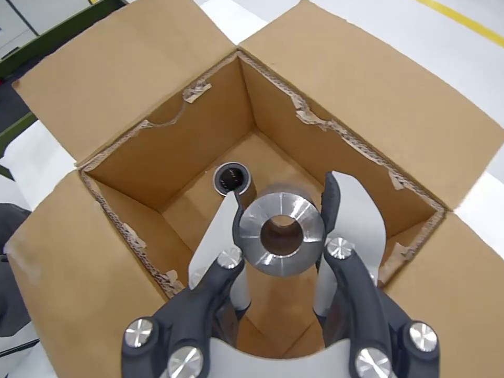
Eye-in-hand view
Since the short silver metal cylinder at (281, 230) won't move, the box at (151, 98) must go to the right in the image to meet it.
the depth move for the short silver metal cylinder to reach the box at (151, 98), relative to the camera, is farther
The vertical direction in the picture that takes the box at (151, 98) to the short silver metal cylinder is down.
